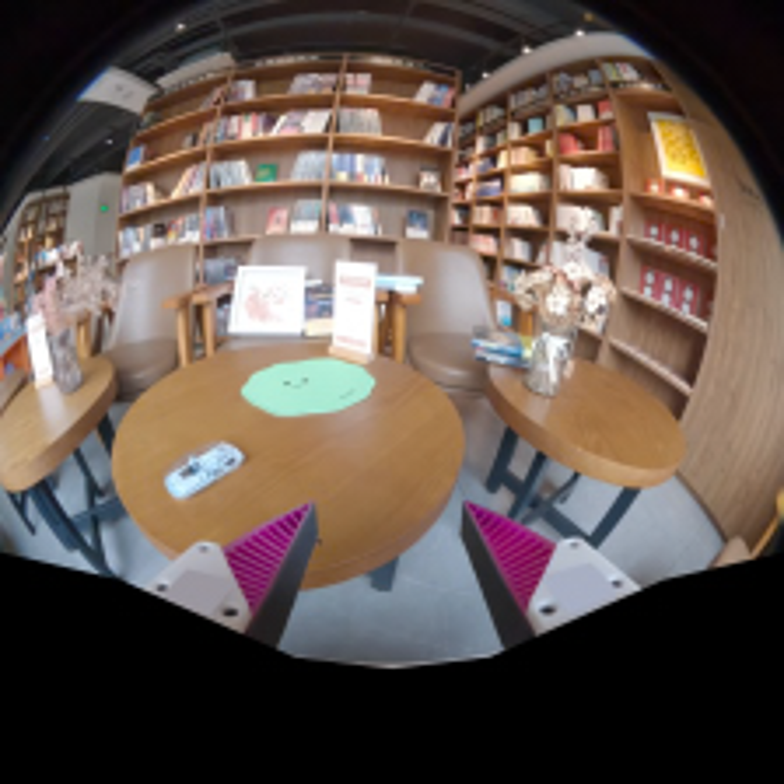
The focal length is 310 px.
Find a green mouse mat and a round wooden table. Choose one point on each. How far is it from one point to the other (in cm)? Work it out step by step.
Green mouse mat: pixel (309, 386), depth ≈ 55.2 cm
Round wooden table: pixel (334, 474), depth ≈ 36.1 cm
Difference across the image ≈ 13.6 cm
Depth difference = 55.2 - 36.1 = 19.1 cm
Distance = √(difference across the image² + depth difference²) = √(13.6² + 19.1²) = 23.4 cm
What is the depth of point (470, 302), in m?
1.364
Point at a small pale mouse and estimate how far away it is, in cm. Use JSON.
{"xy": [204, 467], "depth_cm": 31.1}
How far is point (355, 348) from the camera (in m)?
0.686
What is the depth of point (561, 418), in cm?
54.0
